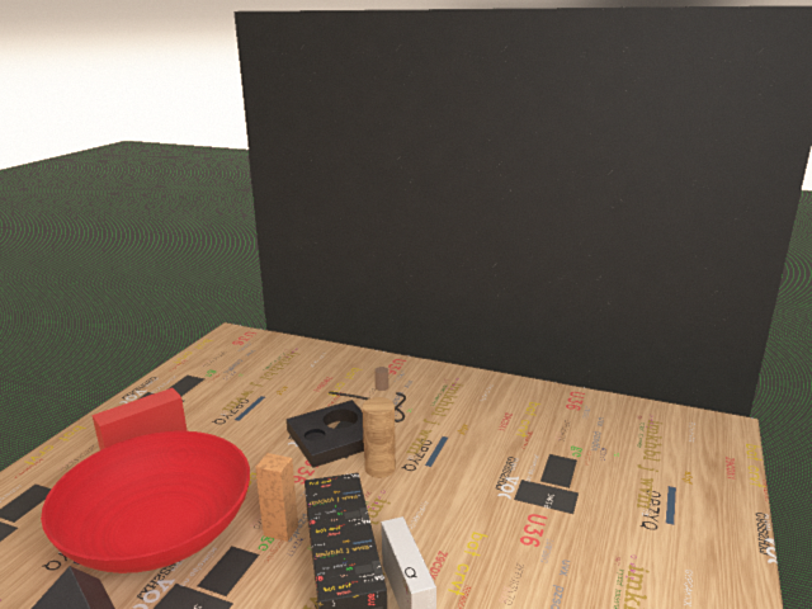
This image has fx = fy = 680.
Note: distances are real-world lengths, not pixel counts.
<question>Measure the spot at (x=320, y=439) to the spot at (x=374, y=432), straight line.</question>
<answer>10 centimetres</answer>
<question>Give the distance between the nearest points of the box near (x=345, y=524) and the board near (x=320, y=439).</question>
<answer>8 centimetres</answer>
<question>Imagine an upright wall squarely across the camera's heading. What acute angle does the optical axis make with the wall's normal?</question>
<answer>24 degrees</answer>
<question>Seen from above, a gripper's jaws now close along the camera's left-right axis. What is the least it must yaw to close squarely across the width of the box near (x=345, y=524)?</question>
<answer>12 degrees</answer>
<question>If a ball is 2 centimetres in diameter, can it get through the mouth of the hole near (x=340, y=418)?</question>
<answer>yes</answer>
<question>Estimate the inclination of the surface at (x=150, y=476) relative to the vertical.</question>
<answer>51 degrees</answer>
